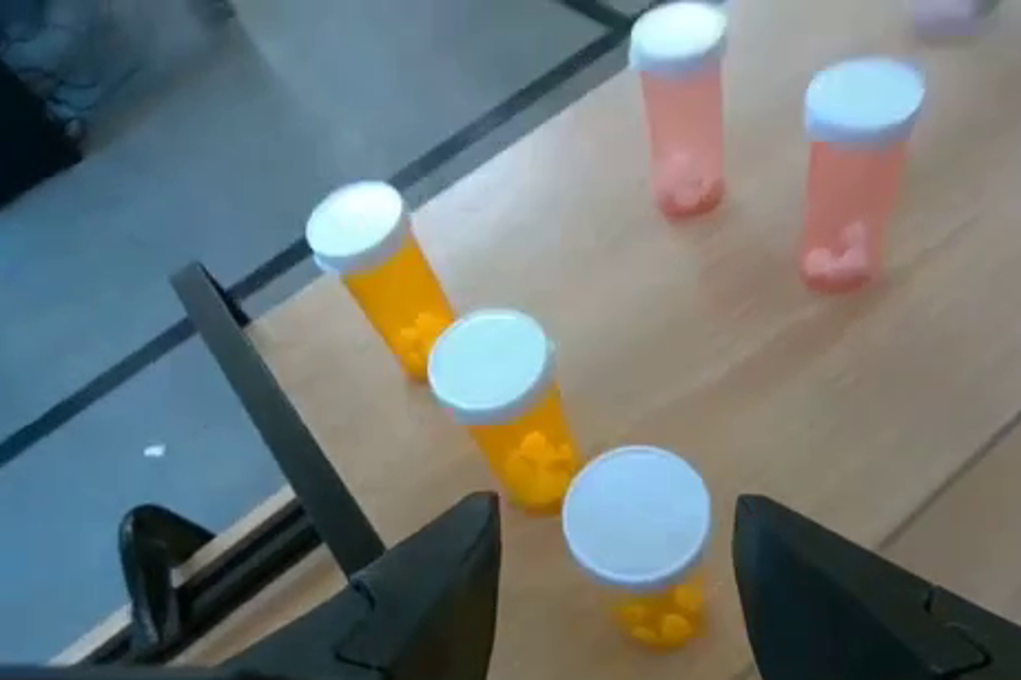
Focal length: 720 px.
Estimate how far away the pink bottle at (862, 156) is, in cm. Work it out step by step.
Physical size ≈ 6.2 cm
Endpoints: (857, 288), (867, 58)
Size in the image = √((867 − 857)² + (288 − 58)²) = 230 px
Depth = focal length × physical size / size in the image = 720 × 6.2 / 230 = 19.4 cm
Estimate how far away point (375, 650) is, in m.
0.061
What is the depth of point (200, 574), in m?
0.364
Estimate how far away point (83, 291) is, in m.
1.888
